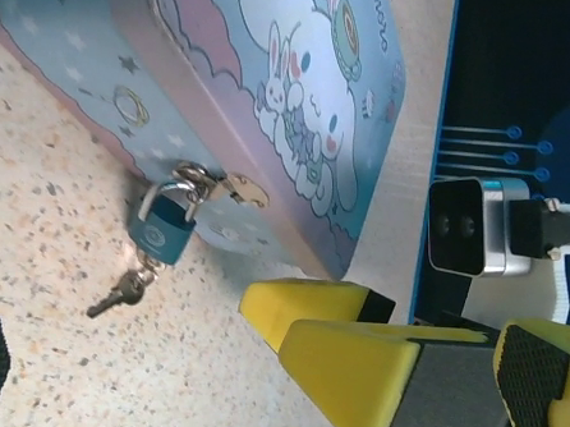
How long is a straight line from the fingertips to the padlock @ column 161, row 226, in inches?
approximately 4 in
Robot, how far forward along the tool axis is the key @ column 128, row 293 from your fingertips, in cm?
approximately 10 cm
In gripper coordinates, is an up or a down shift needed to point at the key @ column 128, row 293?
down
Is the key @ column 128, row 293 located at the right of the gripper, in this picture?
no
